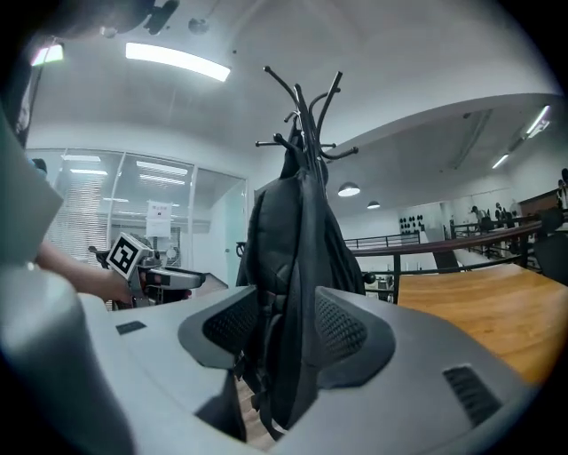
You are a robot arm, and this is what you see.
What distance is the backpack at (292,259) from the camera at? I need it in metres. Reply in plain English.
0.190 m.

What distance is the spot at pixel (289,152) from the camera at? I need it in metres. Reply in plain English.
0.303 m.

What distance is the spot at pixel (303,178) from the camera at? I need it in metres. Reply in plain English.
0.233 m.

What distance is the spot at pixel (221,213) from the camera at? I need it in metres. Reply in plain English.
2.277 m.

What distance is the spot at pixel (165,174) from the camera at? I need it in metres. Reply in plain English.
1.470 m.

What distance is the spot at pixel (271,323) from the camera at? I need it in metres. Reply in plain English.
0.166 m.

